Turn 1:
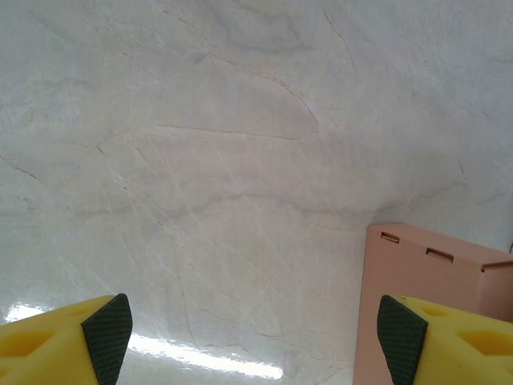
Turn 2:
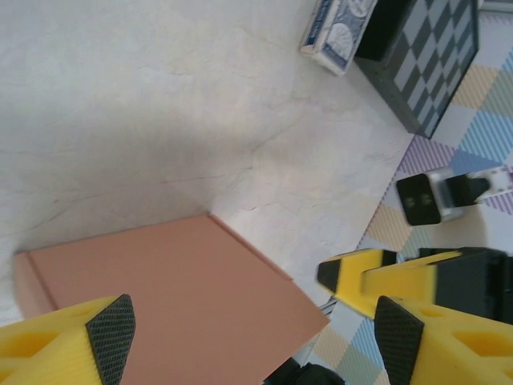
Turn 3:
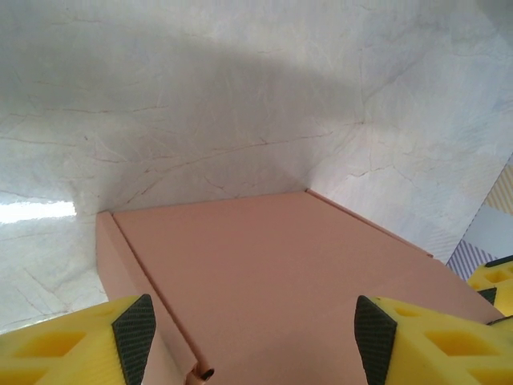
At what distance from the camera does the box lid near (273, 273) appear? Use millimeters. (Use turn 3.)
140 mm
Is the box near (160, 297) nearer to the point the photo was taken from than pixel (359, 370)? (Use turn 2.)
Yes
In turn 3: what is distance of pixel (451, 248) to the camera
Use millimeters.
603 mm
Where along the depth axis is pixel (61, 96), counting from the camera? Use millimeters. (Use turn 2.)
167 mm
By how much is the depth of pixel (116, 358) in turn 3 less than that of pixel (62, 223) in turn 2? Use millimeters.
129 mm
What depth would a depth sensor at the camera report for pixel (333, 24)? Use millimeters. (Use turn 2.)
275 mm
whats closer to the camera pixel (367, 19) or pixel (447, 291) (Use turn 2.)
Pixel (447, 291)
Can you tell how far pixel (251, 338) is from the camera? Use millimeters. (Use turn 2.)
180 mm
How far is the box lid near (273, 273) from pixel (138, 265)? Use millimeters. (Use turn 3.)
57 mm
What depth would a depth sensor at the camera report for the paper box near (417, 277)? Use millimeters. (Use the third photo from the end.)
215 mm
